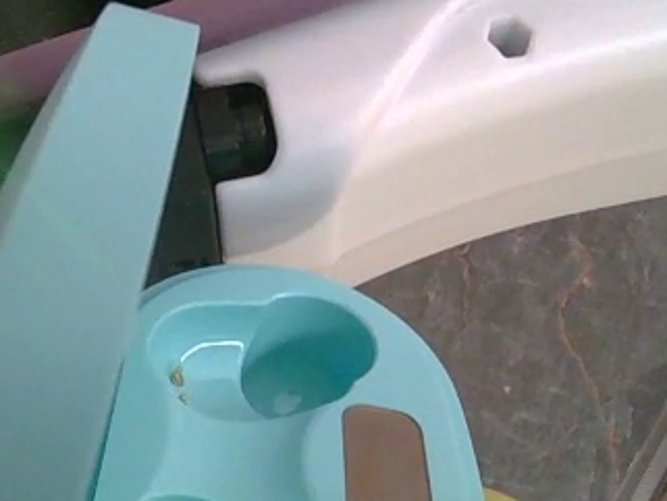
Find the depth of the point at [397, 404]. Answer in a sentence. The distance between the lens and the point at [397, 404] is 8.6cm.
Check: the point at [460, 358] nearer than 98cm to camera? yes
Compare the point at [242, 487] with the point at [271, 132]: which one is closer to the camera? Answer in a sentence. Of the point at [242, 487] and the point at [271, 132], the shallower in depth is the point at [242, 487].
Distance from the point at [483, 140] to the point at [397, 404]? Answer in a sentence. The distance separating the point at [397, 404] and the point at [483, 140] is roughly 4.1cm.
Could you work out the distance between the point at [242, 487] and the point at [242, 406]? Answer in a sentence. In the real scene, the point at [242, 487] and the point at [242, 406] are separated by 1.8cm, point to point.
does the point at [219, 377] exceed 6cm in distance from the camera yes
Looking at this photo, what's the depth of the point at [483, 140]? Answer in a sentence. Measured from the camera, the point at [483, 140] is 11.0cm away.
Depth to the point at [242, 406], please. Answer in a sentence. Seen from the camera, the point at [242, 406] lies at a depth of 9.2cm.
